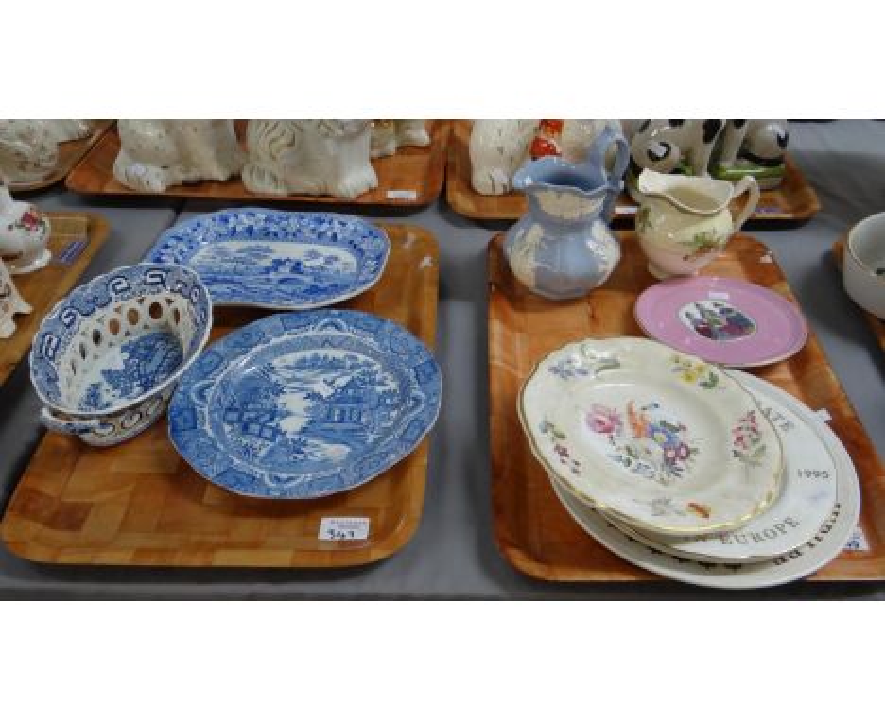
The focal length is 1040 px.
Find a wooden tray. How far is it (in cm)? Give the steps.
Position in the image: (392, 178)
Edge pixels: (67, 182), (445, 171)
Apparent size = √((445 − 67)² + (182 − 171)²) = 378 px
True size ≈ 44.5 cm
Distance = focal length × true size / apparent size = 1040 × 44.5 / 378 = 122.4 cm
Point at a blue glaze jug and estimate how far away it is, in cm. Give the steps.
Position in the image: (568, 222)
Edge pixels: (541, 295), (607, 127)
Apparent size = √((607 − 541)² + (295 − 127)²) = 180 px
True size ≈ 17.2 cm
Distance = focal length × true size / apparent size = 1040 × 17.2 / 180 = 99.4 cm
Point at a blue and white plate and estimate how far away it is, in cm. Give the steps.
Position in the image: (305, 403)
Edge pixels: (171, 431), (441, 377)
Apparent size = √((441 − 171)² + (431 − 377)²) = 275 px
True size ≈ 24.2 cm
Distance = focal length × true size / apparent size = 1040 × 24.2 / 275 = 91.5 cm
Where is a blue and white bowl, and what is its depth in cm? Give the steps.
Position in the image: (118, 350)
Edge pixels: (46, 426), (193, 273)
Apparent size = √((193 − 46)² + (426 − 273)²) = 212 px
True size ≈ 19.4 cm
Distance = focal length × true size / apparent size = 1040 × 19.4 / 212 = 95.2 cm
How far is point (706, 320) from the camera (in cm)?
100.1
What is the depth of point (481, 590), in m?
0.831
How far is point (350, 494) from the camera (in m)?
0.862
